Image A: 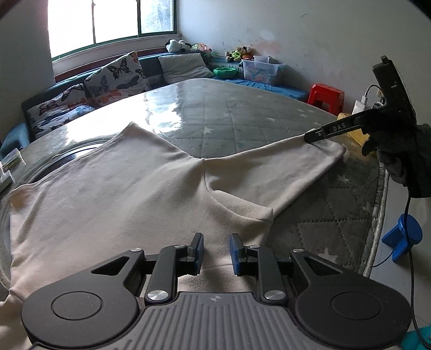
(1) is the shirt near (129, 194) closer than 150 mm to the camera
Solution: No.
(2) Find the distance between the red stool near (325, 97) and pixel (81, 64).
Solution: 2783 mm.
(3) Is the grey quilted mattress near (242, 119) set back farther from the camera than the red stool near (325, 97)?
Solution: No.
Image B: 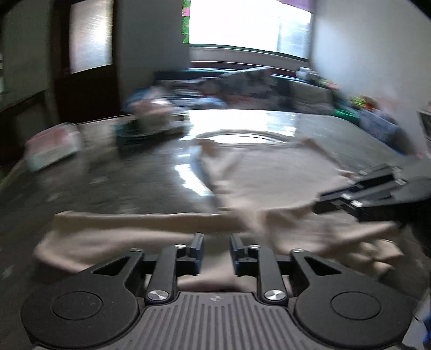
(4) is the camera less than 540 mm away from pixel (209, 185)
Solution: Yes.
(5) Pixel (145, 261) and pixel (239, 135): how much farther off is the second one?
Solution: 370 mm.
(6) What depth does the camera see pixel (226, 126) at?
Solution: 502 mm.
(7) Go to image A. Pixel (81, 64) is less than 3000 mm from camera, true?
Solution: Yes.
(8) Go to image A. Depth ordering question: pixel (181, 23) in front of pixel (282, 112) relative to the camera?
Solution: No.
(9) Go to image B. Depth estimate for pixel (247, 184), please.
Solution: 299 mm.
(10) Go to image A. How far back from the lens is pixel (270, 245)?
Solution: 174 mm.
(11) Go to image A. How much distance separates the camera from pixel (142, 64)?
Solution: 1765 mm.
